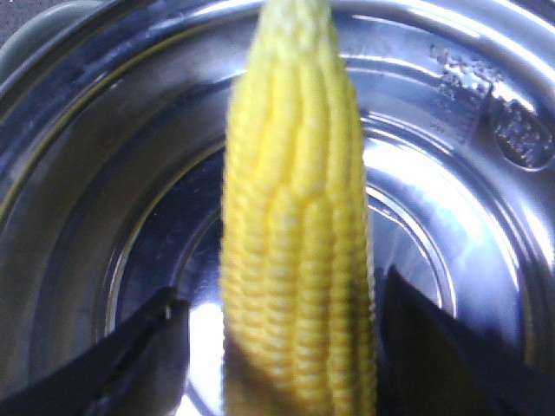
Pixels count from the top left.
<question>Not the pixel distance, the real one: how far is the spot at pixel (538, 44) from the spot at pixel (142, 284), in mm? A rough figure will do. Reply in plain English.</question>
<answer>A string stretched from the spot at pixel (538, 44) to the spot at pixel (142, 284) would measure 176 millimeters.</answer>
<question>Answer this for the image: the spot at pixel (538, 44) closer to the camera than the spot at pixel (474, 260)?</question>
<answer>yes</answer>
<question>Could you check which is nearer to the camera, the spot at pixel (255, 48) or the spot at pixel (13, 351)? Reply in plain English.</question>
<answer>In this photo, of the spot at pixel (255, 48) and the spot at pixel (13, 351), the one closer to the camera is the spot at pixel (255, 48).</answer>
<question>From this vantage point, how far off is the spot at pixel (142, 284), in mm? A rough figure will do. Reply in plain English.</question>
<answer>In camera coordinates, the spot at pixel (142, 284) has a depth of 194 millimeters.</answer>
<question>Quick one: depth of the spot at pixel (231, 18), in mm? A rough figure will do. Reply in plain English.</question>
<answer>The camera's distance to the spot at pixel (231, 18) comes out to 162 millimeters.</answer>
